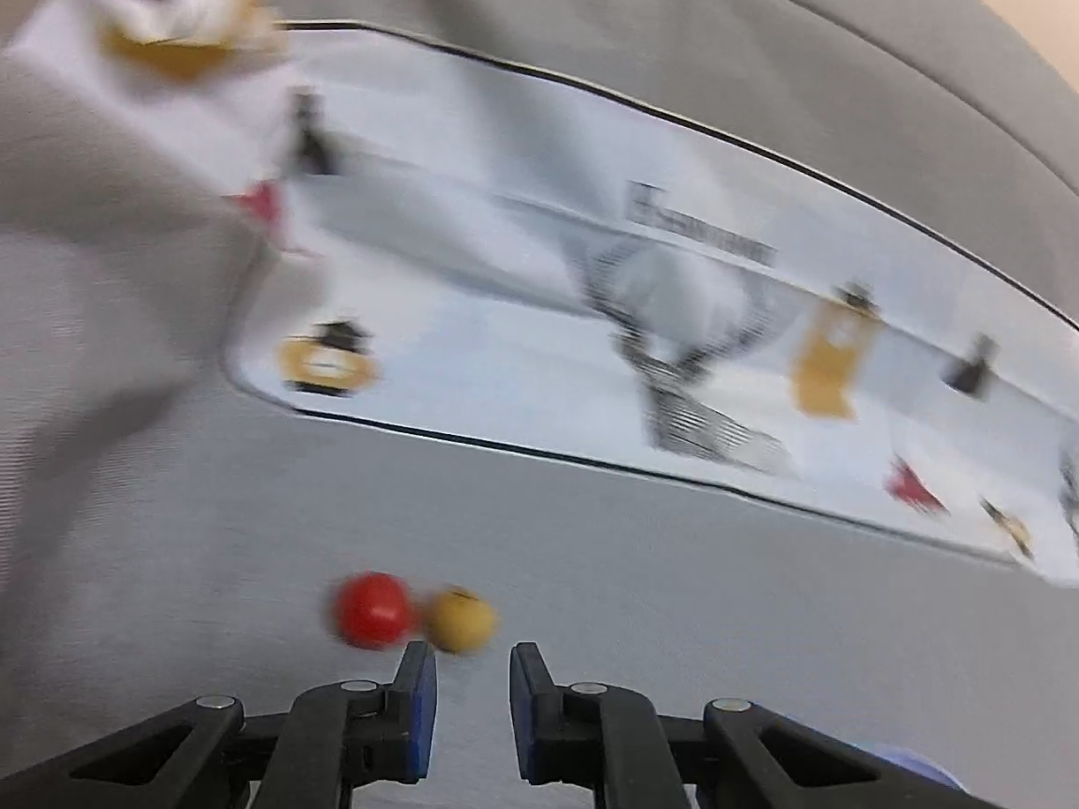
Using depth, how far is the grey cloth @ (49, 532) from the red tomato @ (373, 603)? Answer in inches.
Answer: My estimate is 5.1 in.
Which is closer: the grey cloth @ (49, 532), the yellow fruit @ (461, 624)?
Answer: The grey cloth.
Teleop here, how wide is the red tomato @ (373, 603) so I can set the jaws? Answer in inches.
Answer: About 1.3 in, judging by the image.
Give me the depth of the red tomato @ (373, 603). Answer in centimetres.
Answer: It's roughly 25.9 cm from the lens.
